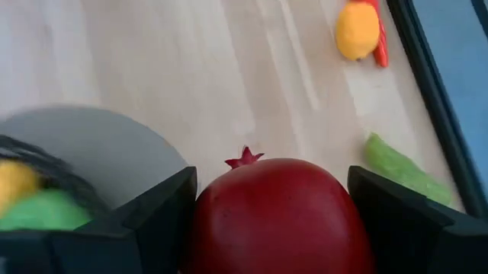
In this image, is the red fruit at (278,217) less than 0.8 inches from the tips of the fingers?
nope
